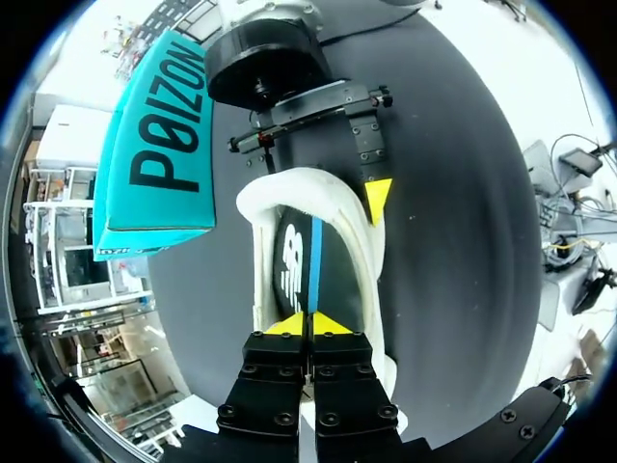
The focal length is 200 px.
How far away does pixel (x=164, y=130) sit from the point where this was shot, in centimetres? 19.1 centimetres
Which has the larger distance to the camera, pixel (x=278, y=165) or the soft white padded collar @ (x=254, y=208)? pixel (x=278, y=165)
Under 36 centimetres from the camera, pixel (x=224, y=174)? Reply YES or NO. YES
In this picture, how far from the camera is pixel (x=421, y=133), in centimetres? 15.7 centimetres
